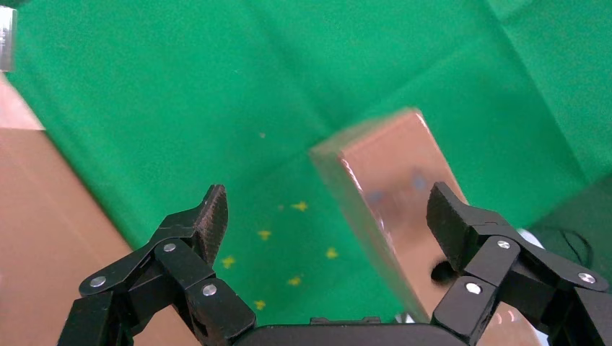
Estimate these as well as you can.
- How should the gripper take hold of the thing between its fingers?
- Gently, by its opposite sides
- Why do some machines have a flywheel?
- A flywheel stores energy as it spins, which helps keep the machine's speed steady.
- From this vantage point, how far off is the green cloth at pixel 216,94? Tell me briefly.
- Approximately 37.6 centimeters.
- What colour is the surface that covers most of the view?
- Green
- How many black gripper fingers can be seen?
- Two fingers
